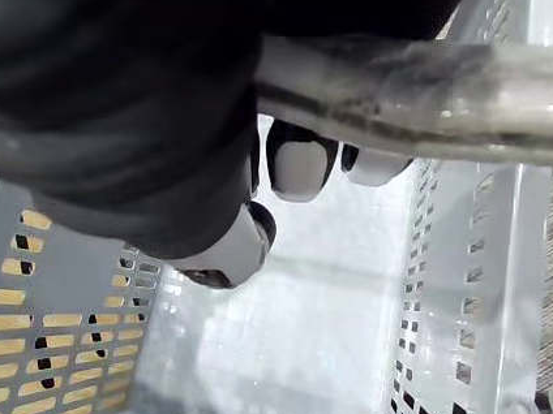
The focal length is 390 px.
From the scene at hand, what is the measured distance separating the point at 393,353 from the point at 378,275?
0.060 m

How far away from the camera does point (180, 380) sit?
13.26 inches

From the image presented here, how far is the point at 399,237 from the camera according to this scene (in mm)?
335

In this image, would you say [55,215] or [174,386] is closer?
[55,215]

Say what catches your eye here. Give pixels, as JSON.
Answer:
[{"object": "basket", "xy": [454, 301]}]

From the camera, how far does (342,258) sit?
1.113ft

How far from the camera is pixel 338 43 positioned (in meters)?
0.061

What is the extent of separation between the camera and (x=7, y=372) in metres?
0.211

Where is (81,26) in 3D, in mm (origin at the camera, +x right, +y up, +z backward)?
(-21, 19, -40)

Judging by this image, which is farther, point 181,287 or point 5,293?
point 181,287

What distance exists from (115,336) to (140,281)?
48 mm

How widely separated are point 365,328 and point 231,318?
0.112 metres

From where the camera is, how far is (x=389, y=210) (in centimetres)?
33.3

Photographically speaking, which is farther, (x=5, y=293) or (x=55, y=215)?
(x=5, y=293)

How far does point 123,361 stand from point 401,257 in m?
0.244

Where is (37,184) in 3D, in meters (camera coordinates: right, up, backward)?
(-0.035, 0.003, -0.054)

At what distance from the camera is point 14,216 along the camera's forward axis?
7.70 inches

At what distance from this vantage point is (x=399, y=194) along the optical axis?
33.3 cm
